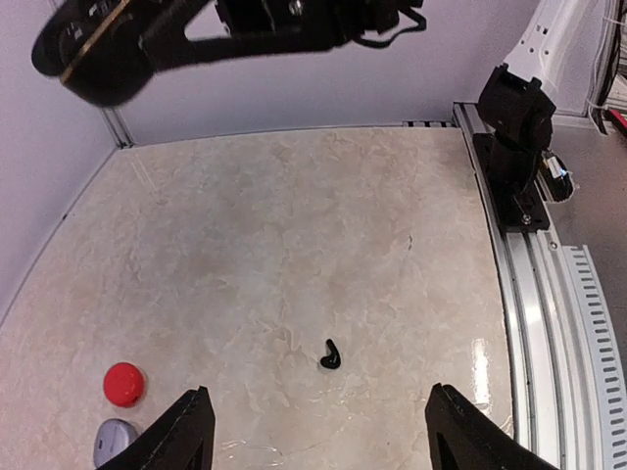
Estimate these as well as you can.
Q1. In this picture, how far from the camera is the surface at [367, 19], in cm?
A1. 13.3

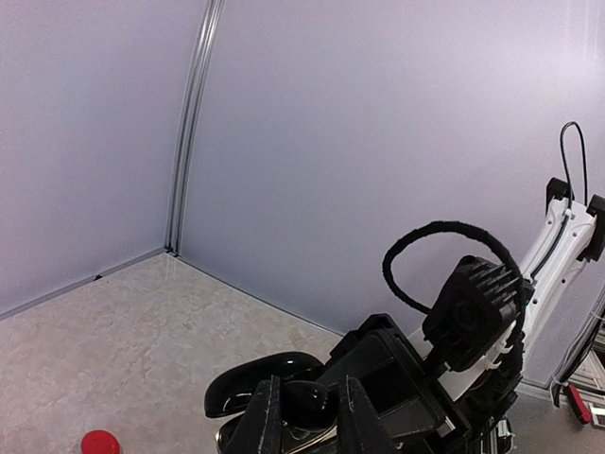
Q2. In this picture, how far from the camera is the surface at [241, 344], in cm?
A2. 56.2

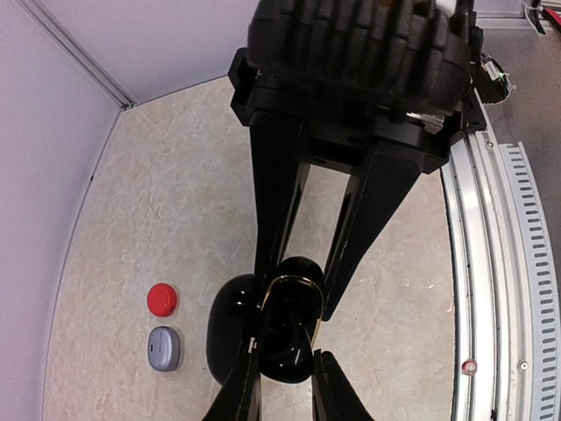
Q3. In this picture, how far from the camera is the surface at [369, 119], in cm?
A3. 10.5

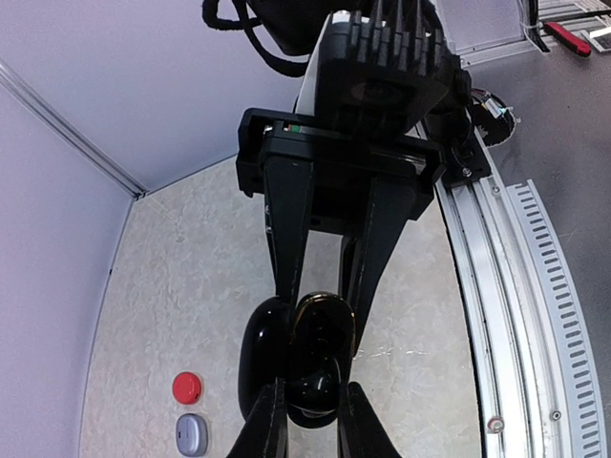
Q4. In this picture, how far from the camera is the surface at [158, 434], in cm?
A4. 41.9

